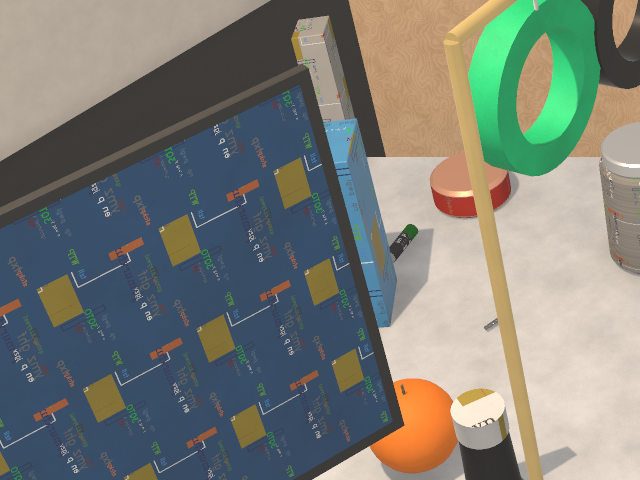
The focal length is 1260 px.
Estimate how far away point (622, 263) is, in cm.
121.5
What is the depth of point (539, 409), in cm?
110.2
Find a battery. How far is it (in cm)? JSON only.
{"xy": [403, 241], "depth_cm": 132.6}
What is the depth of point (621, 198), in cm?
116.4
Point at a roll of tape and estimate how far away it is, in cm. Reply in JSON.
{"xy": [565, 93], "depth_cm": 83.2}
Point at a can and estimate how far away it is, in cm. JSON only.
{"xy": [458, 187], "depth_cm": 134.2}
